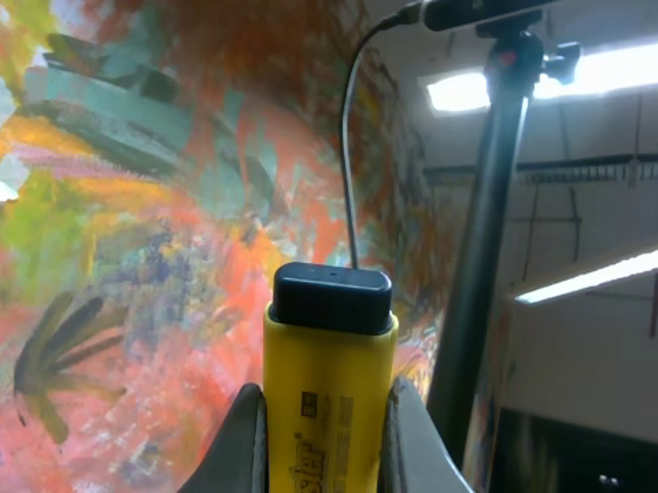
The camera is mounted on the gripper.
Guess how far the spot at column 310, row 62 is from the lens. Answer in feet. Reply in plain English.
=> The distance from the camera to the spot at column 310, row 62 is 4.7 ft.
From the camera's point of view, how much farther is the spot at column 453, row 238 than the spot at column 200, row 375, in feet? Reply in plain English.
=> In this image, the spot at column 453, row 238 is behind the spot at column 200, row 375 by roughly 4.9 ft.
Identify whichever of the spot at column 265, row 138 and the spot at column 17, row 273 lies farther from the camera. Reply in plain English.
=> Between the spot at column 265, row 138 and the spot at column 17, row 273, the object deeper in the scene is the spot at column 265, row 138.
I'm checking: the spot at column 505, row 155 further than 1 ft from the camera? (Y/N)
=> N
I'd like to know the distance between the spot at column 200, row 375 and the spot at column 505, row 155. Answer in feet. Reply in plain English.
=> distance from the spot at column 200, row 375 to the spot at column 505, row 155 is roughly 3.5 ft
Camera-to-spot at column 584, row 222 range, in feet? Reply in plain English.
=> The distance from the camera to the spot at column 584, row 222 is 8.9 ft.
